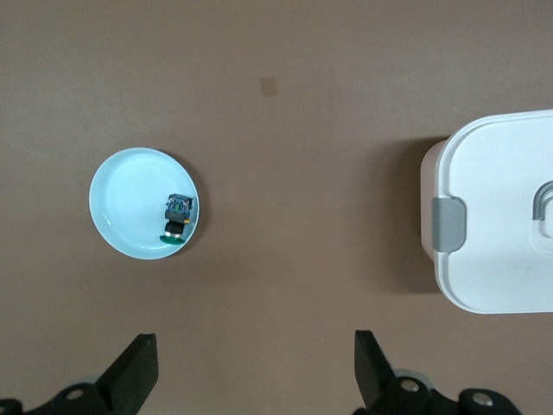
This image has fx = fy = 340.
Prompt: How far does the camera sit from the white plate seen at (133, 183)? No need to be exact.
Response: Its depth is about 0.56 m.

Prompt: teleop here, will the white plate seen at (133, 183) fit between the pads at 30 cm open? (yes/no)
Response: yes

